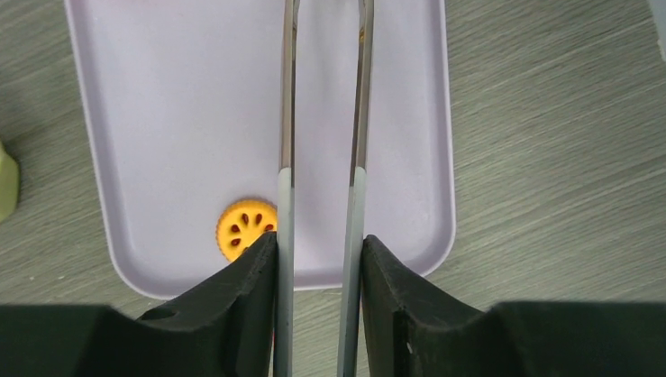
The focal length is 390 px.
Tell me the distance from the camera to point (154, 234). I need it in inches.
=> 10.1 inches
How far is point (273, 228) away from point (311, 279)? I need it in inches.
=> 1.6 inches
Need the farther of point (246, 128) and point (165, 350) from the camera.
=> Point (246, 128)
